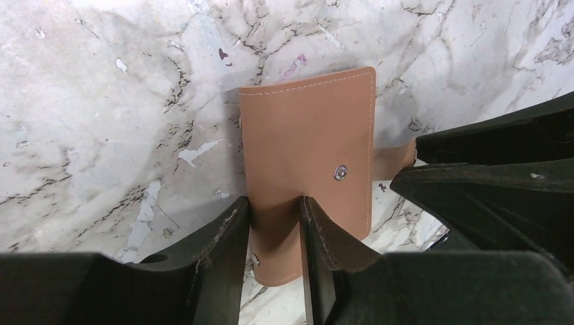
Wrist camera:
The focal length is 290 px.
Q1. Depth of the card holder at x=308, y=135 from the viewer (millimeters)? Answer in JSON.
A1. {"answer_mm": 139}

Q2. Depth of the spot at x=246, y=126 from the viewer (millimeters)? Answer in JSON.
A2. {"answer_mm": 127}

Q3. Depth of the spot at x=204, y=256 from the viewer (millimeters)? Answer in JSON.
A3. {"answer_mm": 73}

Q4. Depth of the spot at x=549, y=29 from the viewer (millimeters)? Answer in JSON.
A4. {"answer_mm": 244}

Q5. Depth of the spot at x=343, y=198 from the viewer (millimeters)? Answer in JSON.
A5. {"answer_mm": 165}

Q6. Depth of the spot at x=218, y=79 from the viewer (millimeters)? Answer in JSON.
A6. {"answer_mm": 127}

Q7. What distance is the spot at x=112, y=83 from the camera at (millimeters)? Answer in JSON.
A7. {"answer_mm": 108}

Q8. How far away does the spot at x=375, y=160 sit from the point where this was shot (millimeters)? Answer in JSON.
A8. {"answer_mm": 184}

